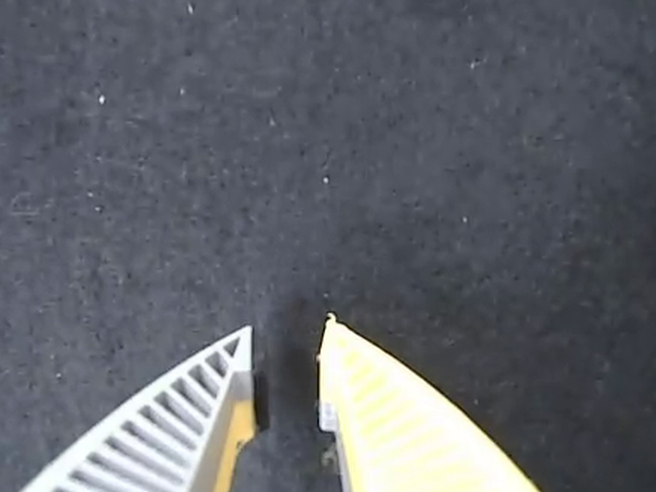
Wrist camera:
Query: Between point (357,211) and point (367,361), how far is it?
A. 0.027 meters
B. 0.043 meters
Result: A
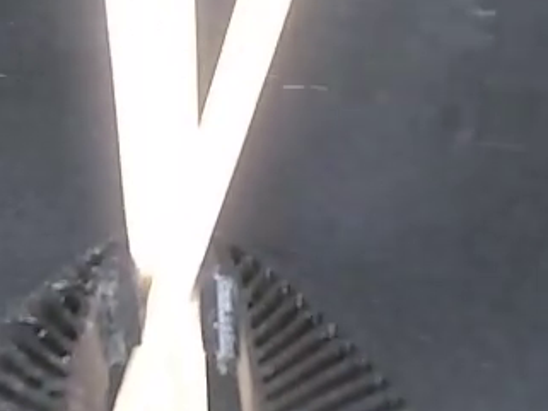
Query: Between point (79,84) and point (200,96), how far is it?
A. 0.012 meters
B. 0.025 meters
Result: B
